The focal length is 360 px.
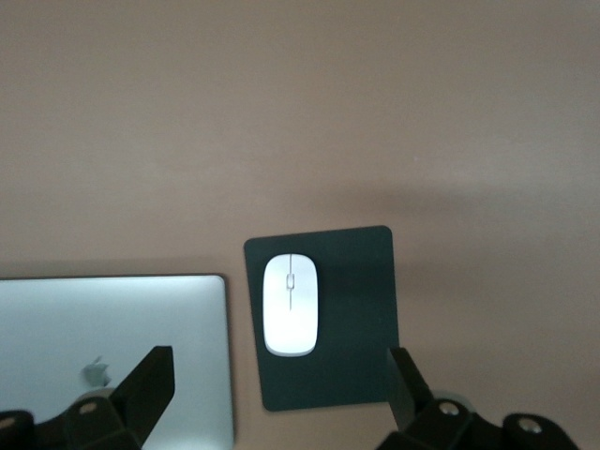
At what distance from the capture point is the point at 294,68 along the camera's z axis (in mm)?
379

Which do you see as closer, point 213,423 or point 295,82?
point 295,82

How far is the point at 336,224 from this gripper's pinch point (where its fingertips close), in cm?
24.8

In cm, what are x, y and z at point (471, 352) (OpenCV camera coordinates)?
(19.5, 14.4, 41.9)

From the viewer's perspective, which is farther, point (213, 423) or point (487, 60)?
point (213, 423)

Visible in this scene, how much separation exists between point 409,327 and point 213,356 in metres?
0.22

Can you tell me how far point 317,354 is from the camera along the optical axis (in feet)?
1.36

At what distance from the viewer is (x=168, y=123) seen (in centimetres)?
38.4

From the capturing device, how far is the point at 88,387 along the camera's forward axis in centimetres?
41.0

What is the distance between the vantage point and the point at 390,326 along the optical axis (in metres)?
0.41

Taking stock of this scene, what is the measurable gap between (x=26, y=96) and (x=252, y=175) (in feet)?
0.82

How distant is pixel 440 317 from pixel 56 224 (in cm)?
43.9

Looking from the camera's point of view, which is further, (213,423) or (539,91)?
(213,423)

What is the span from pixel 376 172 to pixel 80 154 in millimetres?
319

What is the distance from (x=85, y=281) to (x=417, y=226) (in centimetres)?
36.9

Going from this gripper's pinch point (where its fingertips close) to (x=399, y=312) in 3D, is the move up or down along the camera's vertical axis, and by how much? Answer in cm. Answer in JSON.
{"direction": "down", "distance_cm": 3.3}

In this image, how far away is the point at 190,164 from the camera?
38.9 cm

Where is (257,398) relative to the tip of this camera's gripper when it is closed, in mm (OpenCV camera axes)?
(-43, 136, 258)

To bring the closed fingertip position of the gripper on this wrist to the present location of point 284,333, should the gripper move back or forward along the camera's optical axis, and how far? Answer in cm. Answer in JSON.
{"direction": "forward", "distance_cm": 23.9}

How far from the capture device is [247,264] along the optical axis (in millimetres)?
402

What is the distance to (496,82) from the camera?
1.260 feet

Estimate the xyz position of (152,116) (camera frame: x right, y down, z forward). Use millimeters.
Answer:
(-159, -119, 383)

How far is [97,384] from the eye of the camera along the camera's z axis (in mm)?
410

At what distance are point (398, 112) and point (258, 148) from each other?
6.09 inches

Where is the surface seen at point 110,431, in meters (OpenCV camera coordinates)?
(-0.048, 0.051, 0.091)
